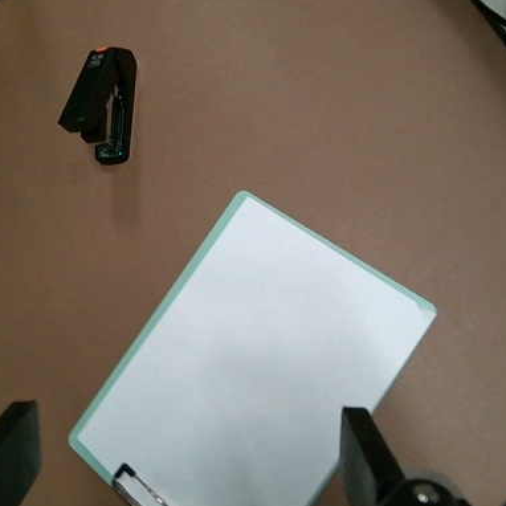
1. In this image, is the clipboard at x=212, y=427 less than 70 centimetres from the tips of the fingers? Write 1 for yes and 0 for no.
1
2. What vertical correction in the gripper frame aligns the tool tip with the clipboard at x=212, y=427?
15.6 centimetres down
